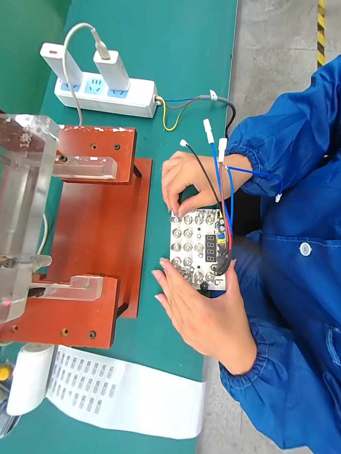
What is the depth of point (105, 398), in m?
0.231
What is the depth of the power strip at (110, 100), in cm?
32.4
